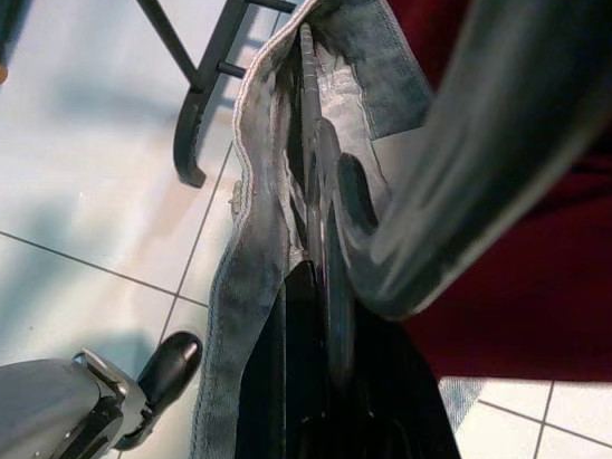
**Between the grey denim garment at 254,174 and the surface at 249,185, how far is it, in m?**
0.005 metres

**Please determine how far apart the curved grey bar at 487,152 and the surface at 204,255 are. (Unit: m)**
0.650 metres

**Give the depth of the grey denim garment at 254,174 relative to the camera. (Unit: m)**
0.124 metres

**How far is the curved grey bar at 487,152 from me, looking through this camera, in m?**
0.060 metres

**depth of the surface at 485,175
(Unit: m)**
0.062 metres

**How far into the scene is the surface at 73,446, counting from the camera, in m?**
0.357 metres

